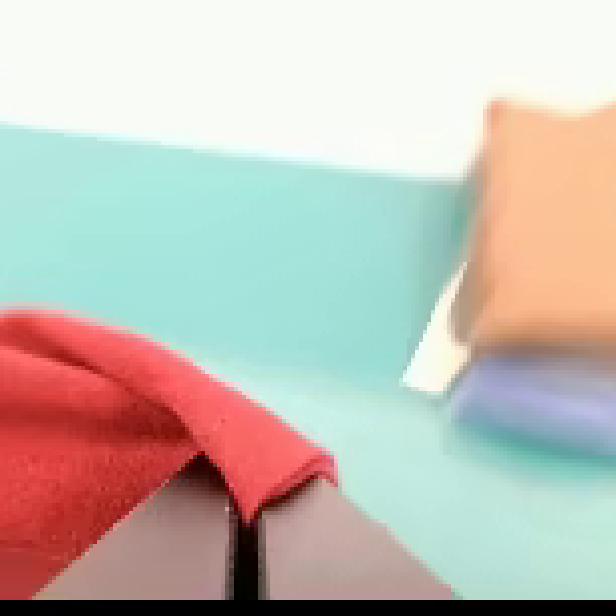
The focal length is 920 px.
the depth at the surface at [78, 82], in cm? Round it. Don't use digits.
One hundred fourteen centimetres

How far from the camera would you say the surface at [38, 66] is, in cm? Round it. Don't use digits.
One hundred thirteen centimetres

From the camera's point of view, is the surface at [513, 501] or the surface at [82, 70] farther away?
The surface at [82, 70]

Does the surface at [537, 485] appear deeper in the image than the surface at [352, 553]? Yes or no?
Yes

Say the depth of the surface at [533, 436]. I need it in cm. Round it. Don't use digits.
Eighty-eight centimetres

